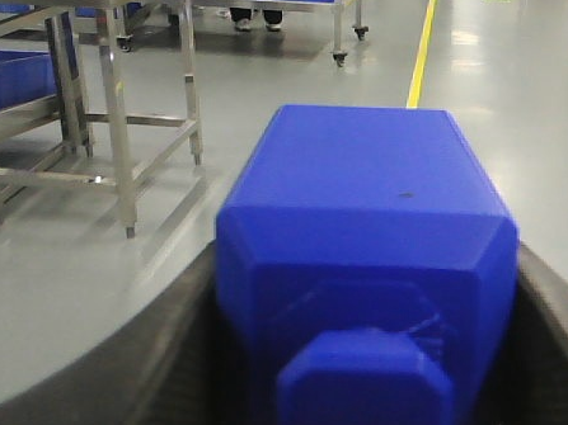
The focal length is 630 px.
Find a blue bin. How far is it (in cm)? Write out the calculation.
Location: (388, 248)
Endpoints: (216, 278), (515, 278)
Apparent span = 515 - 216 = 299 px
True span ~ 4.4 cm
Distance from the camera = focal length * true span / apparent span = 630 * 4.4 / 299 = 9.3 cm
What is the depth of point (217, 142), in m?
2.739
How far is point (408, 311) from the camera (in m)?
0.082
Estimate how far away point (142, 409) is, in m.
0.067
